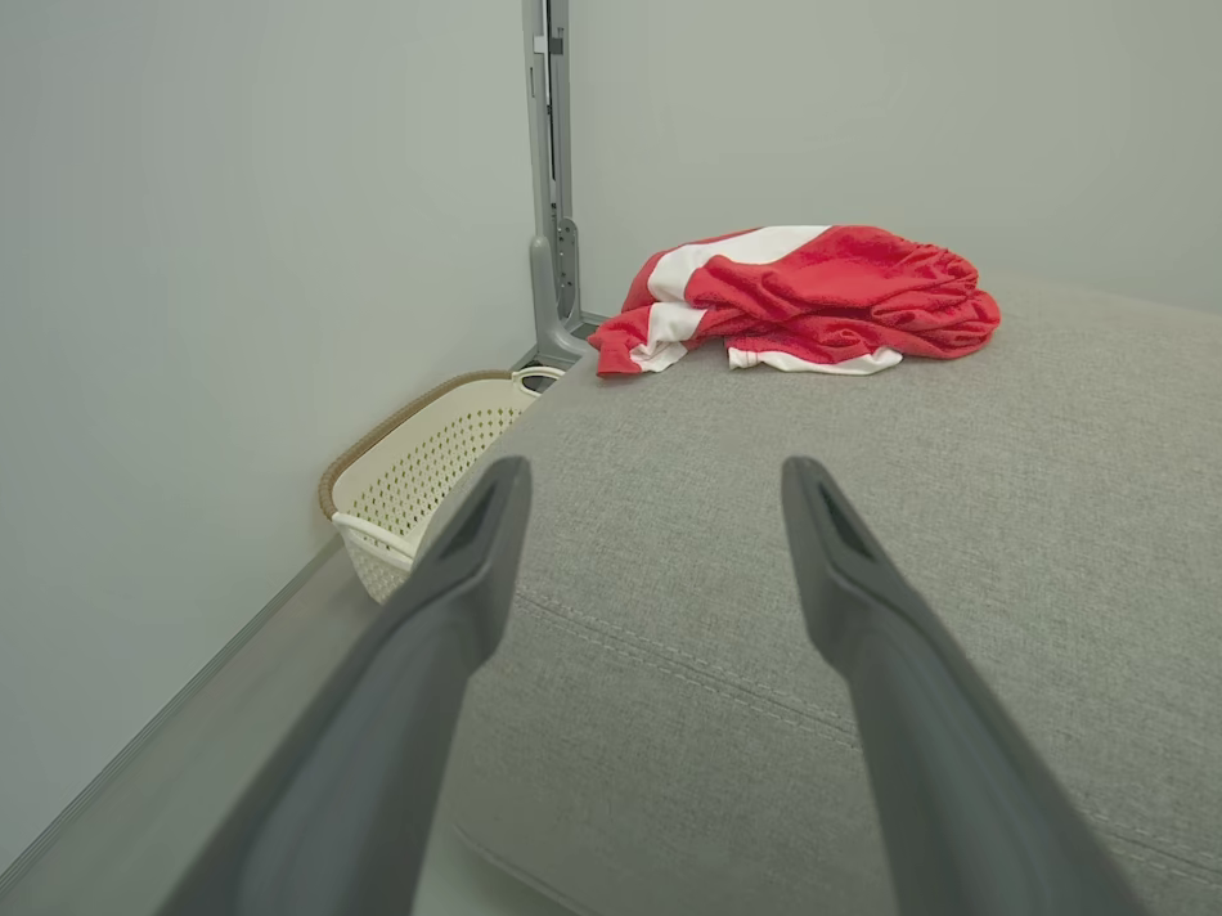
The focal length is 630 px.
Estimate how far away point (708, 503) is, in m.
0.30
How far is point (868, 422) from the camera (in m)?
0.34
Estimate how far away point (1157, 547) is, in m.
0.27
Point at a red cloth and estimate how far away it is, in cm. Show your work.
Location: (827, 297)
Edge pixels: (625, 301), (992, 299)
Span in pixels = sqrt((992 - 625)^2 + (301 - 299)^2) = 367 px
True span ≈ 24.2 cm
Depth = focal length * true span / span in pixels = 630 * 24.2 / 367 = 41.5 cm
